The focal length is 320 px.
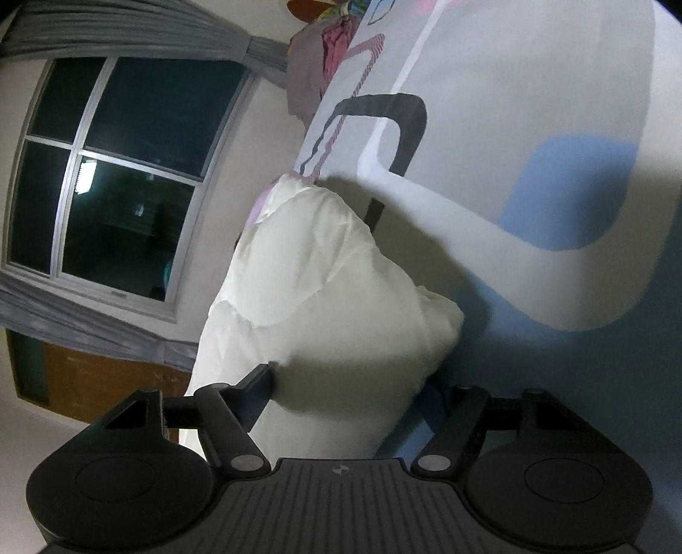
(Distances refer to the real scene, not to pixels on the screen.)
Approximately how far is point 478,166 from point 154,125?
1917mm

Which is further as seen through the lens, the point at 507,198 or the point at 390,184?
the point at 390,184

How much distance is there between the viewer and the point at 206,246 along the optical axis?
177.6 centimetres

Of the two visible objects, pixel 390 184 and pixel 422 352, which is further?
pixel 390 184

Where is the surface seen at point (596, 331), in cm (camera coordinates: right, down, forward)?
(9.1, 1.4, 8.7)

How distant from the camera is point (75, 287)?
1.52 metres

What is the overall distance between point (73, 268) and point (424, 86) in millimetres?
2240

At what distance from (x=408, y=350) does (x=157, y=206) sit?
195.7cm

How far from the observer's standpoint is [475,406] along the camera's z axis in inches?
3.10

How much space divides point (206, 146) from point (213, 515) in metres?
1.92

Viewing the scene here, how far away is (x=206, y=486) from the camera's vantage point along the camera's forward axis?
1.82 inches

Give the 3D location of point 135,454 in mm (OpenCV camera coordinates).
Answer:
(-45, 35, 50)

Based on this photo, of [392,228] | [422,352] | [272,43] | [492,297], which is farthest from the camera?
[272,43]

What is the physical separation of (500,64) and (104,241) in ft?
7.00

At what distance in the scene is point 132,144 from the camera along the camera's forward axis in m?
1.39

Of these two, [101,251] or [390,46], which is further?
[101,251]

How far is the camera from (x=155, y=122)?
4.552 ft

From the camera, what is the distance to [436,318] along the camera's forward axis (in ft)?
0.37

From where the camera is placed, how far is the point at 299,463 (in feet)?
0.19

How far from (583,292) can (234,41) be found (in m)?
1.91

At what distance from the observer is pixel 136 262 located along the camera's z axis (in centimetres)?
168.6

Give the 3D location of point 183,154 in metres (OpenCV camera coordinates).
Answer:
(-0.932, -0.793, 1.542)

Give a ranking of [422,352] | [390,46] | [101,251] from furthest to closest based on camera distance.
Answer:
1. [101,251]
2. [390,46]
3. [422,352]
